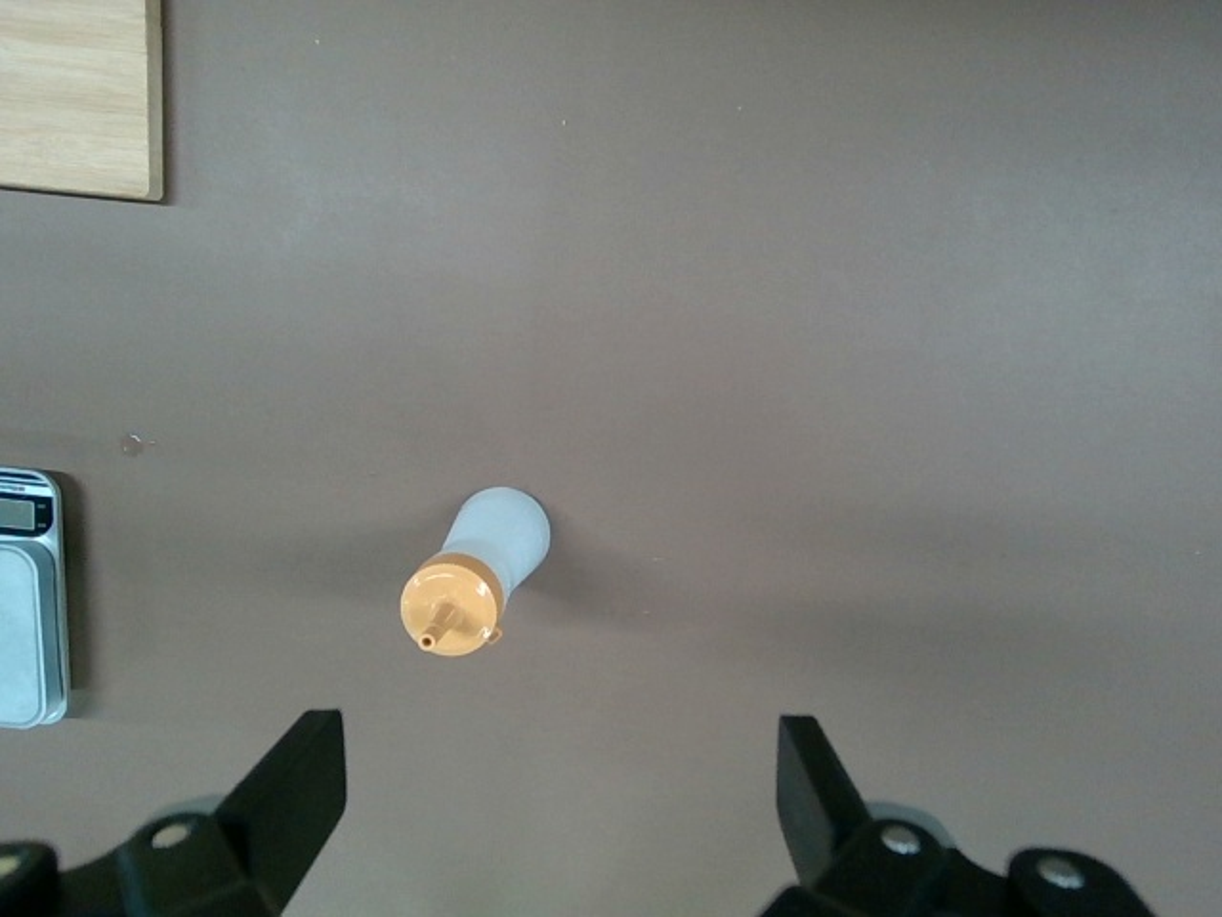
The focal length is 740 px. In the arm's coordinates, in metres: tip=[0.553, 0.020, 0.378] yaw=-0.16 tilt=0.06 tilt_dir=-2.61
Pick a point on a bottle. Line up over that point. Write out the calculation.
Bottle: at (451, 606)
Spot straight below the gripper: (620, 462)
Error right in the image: about -0.085 m
Error up in the image: about -0.051 m
Image right, in the arm's axes = (cos(yaw), sin(yaw)) = (cos(-0.16), sin(-0.16)) = (0.987, -0.159)
Image up, in the arm's axes = (-sin(yaw), cos(yaw)) = (0.159, 0.987)
Move = error right * image right + error up * image up = -0.085 * (0.987, -0.159) + (-0.051) * (0.159, 0.987) = (-0.092, -0.037) m
Goal = tip + move = (0.553, 0.020) + (-0.092, -0.037) = (0.461, -0.017) m
Distance to move = sqrt((-0.092)^2 + (-0.037)^2) = 0.099 m
Already lined up (within 0.02 m)? 0.099 >= 0.02, so no
